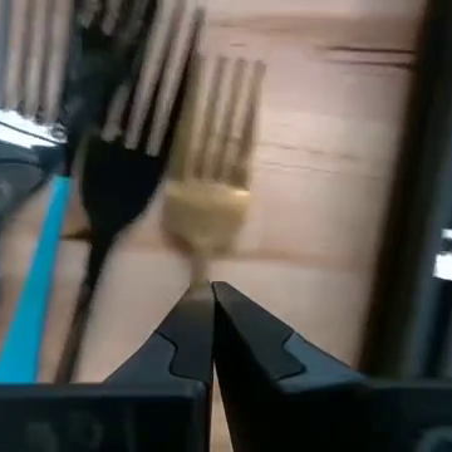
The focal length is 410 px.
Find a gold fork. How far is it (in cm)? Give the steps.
Pixel: (207, 187)
Opposite edges: (170, 166), (250, 175)
Size in the image = √((250 - 170)² + (175 - 166)²) = 81 px
Actual size ≈ 2.4 cm
Depth = focal length × actual size / size in the image = 410 × 2.4 / 81 = 12.1 cm
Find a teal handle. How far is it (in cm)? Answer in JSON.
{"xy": [16, 362], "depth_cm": 12.4}
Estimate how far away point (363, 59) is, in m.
0.120
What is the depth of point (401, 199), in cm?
12.5
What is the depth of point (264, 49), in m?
0.117
